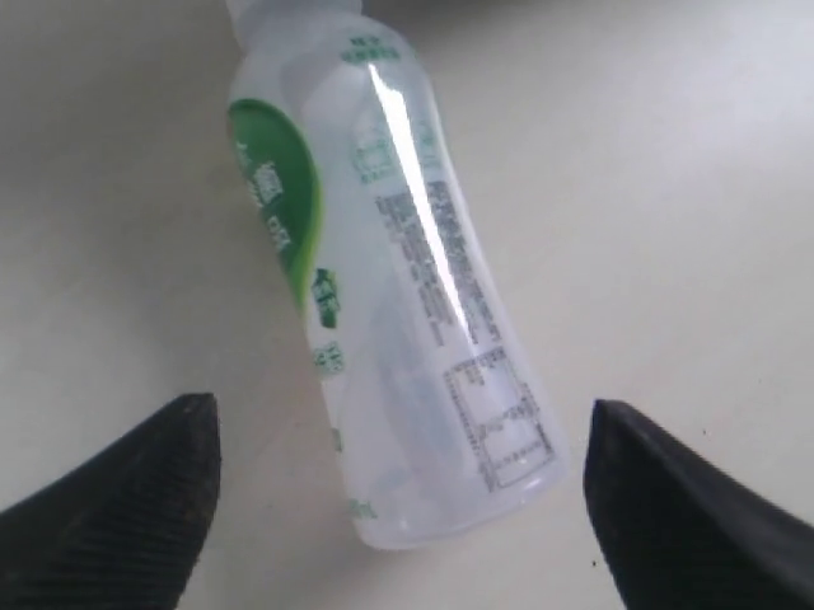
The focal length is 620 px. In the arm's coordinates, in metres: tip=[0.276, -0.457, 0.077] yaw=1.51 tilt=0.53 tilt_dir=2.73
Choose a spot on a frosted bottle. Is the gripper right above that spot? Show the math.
Frosted bottle: pixel (396, 292)
Going straight down, the gripper lands at: (381, 424)
Gap right in the picture ~ 0.003 m
Gap up in the picture ~ 0.032 m
Picture right, in the arm's axes = (cos(yaw), sin(yaw)) = (cos(1.51), sin(1.51)) = (0.061, 0.998)
Picture up, in the arm's axes = (-sin(yaw), cos(yaw)) = (-0.998, 0.061)
Move = gap right * picture right + gap up * picture up = 0.003 * (0.061, 0.998) + 0.032 * (-0.998, 0.061) = (-0.032, 0.005) m
Goal = tip + move = (0.276, -0.457) + (-0.032, 0.005) = (0.244, -0.452) m
Distance to move = sqrt((-0.032)**2 + 0.005**2) = 0.032 m
Lined up (within 0.02 m)? 0.032 >= 0.02, so no
